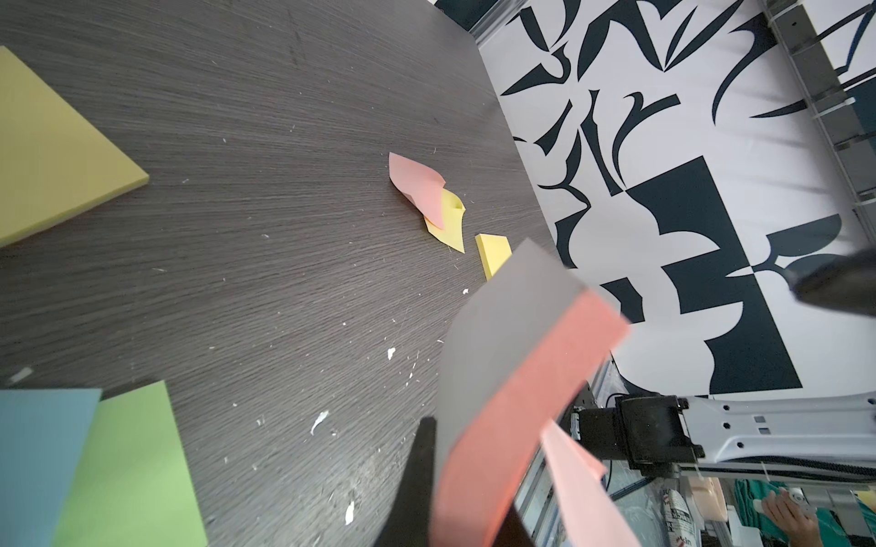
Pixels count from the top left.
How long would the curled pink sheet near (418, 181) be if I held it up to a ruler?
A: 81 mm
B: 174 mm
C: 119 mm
A
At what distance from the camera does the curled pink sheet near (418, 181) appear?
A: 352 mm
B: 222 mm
A
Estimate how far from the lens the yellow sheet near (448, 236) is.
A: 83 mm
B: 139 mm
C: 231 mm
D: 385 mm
D
